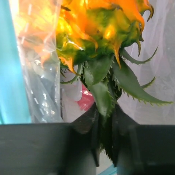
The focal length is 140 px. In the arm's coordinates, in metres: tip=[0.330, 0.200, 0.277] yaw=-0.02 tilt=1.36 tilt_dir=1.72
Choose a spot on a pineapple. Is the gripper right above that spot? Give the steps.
Pineapple: at (98, 25)
Spot straight below the gripper: (173, 131)
Error right in the picture ≈ 0.034 m, after correcting for the viewing angle (in raw pixels, the point is left of the landing spot)
Error up in the picture ≈ 0.044 m
Picture right, in the arm's axes = (cos(yaw), sin(yaw)) = (cos(-0.02), sin(-0.02)) = (1.000, -0.020)
Picture up, in the arm's axes = (-sin(yaw), cos(yaw)) = (0.020, 1.000)
Move = error right × picture right + error up × picture up = 0.034 × (1.000, -0.020) + 0.044 × (0.020, 1.000) = (0.035, 0.043) m
Goal = tip + move = (0.330, 0.200) + (0.035, 0.043) = (0.365, 0.243) m
Length of the move = √(0.035² + 0.043²) = 0.055 m
Lined up (within 0.02 m)? 0.055 ≥ 0.02, so no
